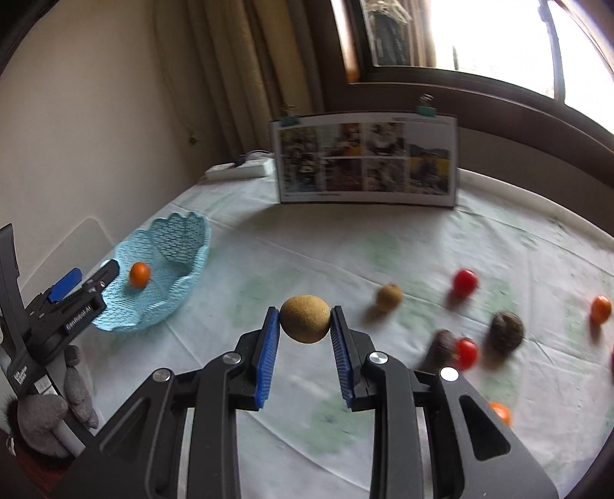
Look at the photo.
The spot at (369,317) sits 0.209 m from the camera.
The distance between the camera and the spot at (324,339) comes out to 0.200 m.
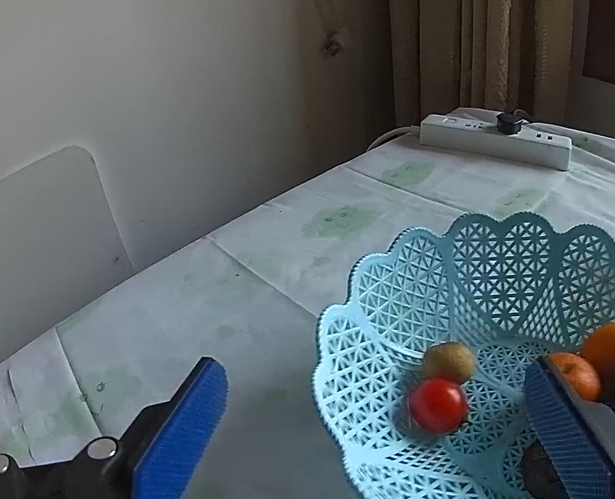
The spot at (340,402) sits 0.165 m from the camera.
The distance between the camera and the spot at (15,309) comes out to 0.498 m.
